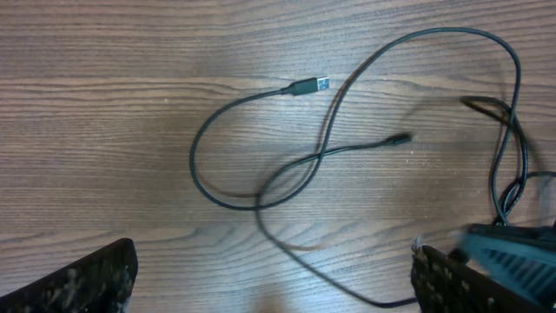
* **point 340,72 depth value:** 299 mm
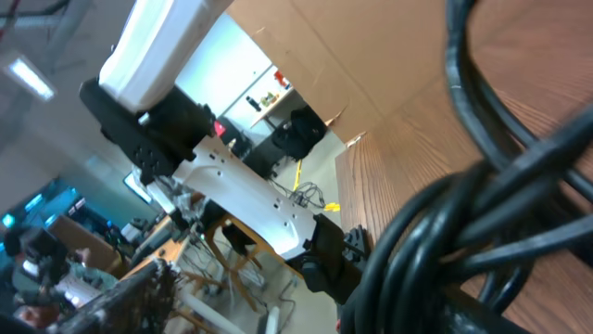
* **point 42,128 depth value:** 3745 mm
